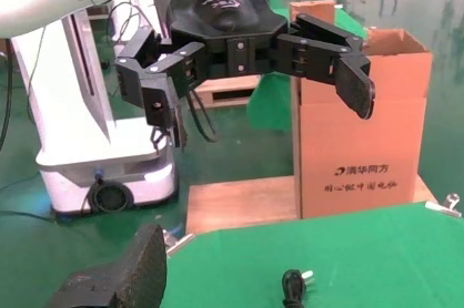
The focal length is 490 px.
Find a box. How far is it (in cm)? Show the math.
Position in the image: (355, 153)
Edge pixels: (293, 124), (423, 124)
Apparent size = 423 - 293 = 130 px
True size ≈ 41.6 cm
Distance = focal length · true size / apparent size = 490 · 41.6 / 130 = 156.8 cm
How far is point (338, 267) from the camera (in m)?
0.872
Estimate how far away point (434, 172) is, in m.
2.082
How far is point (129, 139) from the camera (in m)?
2.207
